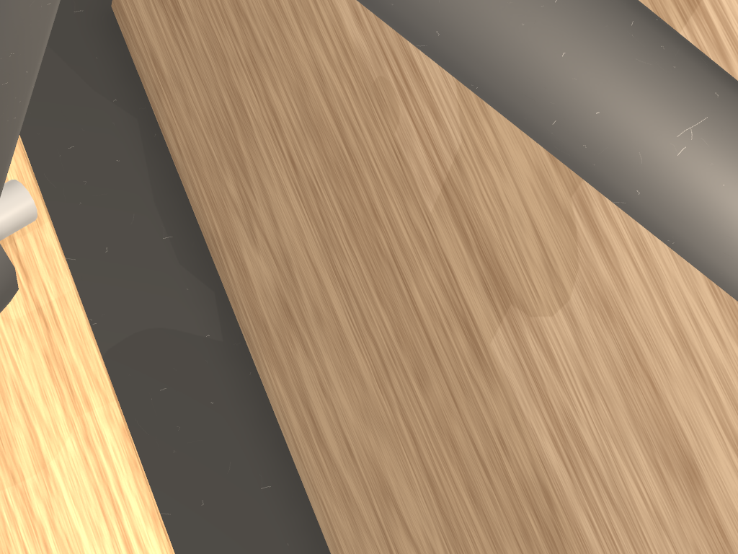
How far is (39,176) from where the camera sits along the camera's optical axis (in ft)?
6.977

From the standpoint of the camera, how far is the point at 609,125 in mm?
774

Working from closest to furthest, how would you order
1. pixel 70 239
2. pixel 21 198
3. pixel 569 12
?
pixel 569 12
pixel 21 198
pixel 70 239

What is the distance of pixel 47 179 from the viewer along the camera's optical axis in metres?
2.127

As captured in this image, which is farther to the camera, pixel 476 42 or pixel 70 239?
pixel 70 239

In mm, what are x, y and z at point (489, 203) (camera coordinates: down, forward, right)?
(-48, 1540, 78)

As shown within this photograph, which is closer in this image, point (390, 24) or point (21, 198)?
point (390, 24)

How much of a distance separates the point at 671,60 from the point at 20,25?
0.262 metres

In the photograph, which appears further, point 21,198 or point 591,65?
point 21,198

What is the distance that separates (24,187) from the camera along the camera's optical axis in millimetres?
1349

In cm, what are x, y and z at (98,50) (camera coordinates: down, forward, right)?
(-20.9, 220.8, -25.1)

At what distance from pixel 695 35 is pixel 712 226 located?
48.1 centimetres

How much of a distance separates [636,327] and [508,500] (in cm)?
27.0

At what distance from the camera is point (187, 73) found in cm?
206.8

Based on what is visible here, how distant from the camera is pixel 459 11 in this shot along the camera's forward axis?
0.764 meters

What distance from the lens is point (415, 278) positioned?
1687 millimetres

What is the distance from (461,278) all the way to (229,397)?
490mm

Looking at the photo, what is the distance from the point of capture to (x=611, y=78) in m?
0.770

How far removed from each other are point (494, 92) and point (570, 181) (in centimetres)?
64.8

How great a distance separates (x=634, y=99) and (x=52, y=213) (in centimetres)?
138.8

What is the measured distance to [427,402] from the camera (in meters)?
1.720

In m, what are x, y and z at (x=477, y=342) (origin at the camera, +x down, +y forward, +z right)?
(0.044, 1.610, 0.073)

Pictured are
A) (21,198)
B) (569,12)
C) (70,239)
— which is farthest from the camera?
(70,239)
